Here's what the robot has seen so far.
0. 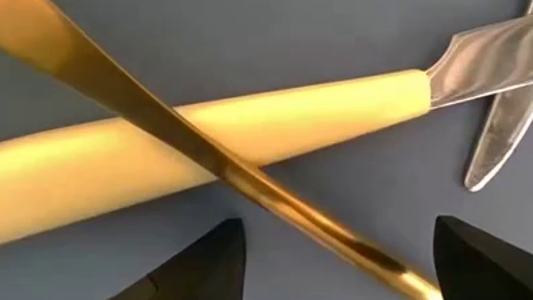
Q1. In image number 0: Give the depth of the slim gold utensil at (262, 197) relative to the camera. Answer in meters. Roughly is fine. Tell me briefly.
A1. Around 0.10 m.

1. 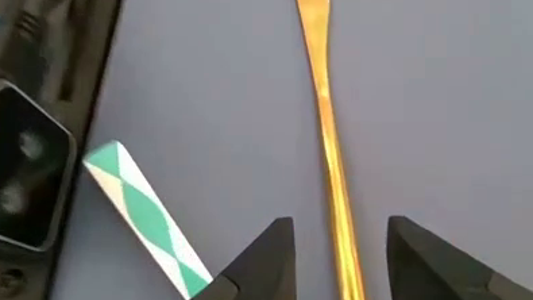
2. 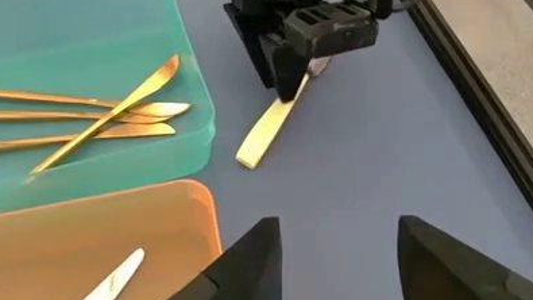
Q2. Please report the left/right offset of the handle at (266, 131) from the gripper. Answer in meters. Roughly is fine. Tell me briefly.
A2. Close to 0.03 m to the left.

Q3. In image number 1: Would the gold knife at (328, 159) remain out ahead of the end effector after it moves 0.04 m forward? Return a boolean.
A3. true

